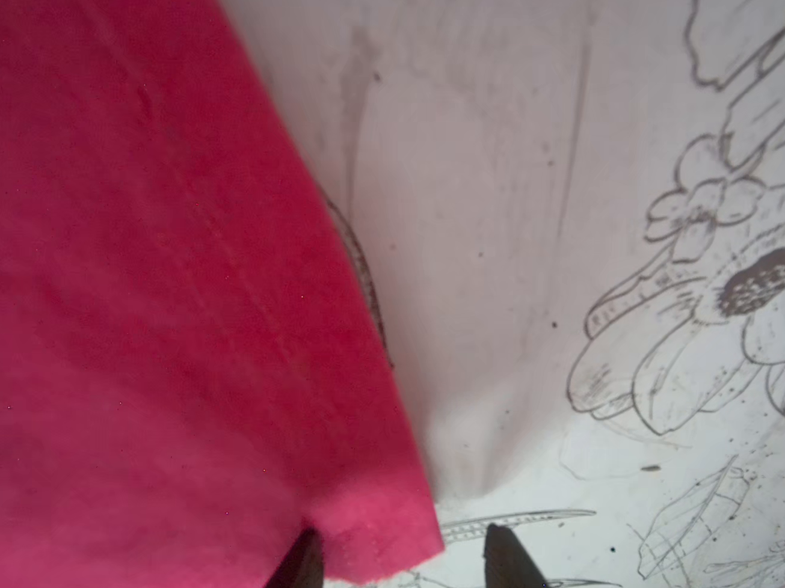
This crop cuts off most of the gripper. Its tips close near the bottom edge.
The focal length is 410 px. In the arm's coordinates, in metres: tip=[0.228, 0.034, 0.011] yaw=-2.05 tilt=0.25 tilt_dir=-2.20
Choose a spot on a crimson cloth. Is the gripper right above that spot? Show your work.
Crimson cloth: pixel (118, 392)
Where the gripper would land: (404, 529)
Offset right in the image: about -0.048 m
Offset up in the image: about 0.049 m
Image right, in the arm's axes = (cos(yaw), sin(yaw)) = (cos(-2.05), sin(-2.05)) = (-0.461, -0.887)
Image up, in the arm's axes = (-sin(yaw), cos(yaw)) = (0.887, -0.461)
Move = offset right * image right + offset up * image up = -0.048 * (-0.461, -0.887) + 0.049 * (0.887, -0.461) = (0.066, 0.020) m
Target = tip + move = (0.228, 0.034) + (0.066, 0.020) = (0.294, 0.054) m
Distance to move = sqrt(0.066^2 + 0.020^2) = 0.069 m
Lined up (within 0.02 m)? 0.069 >= 0.02, so no
